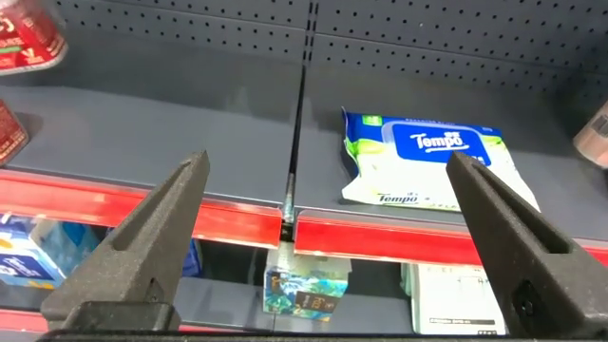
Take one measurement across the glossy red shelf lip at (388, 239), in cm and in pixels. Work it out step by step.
Physical span ≈ 3.9 cm
Edge pixels: (386, 260), (390, 224)
Span in pixels = √((390 - 386)² + (260 - 224)²) = 36 px
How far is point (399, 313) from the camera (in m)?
0.679
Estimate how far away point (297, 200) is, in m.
0.318
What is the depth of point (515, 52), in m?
0.494
